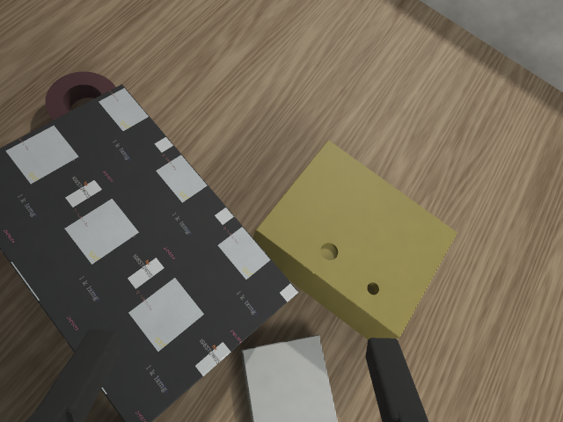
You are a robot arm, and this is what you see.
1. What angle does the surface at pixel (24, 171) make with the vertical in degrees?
90
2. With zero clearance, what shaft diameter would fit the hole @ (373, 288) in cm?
1
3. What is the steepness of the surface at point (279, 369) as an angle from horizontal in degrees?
0
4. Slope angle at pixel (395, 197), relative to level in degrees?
0
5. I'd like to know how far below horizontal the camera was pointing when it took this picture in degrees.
67
